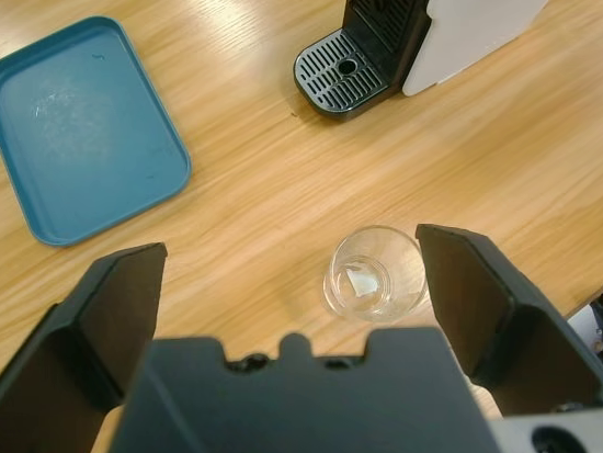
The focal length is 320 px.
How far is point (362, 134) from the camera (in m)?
0.348
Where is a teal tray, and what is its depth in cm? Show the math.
Location: (82, 124)
Opposite edges: (6, 166), (157, 94)
Size in pixels = sqrt((157 - 6)^2 + (166 - 94)^2) = 167 px
True size ≈ 17.3 cm
Depth = focal length * true size / size in pixels = 320 * 17.3 / 167 = 33.1 cm
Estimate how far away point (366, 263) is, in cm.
32.4
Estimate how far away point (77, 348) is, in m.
0.074
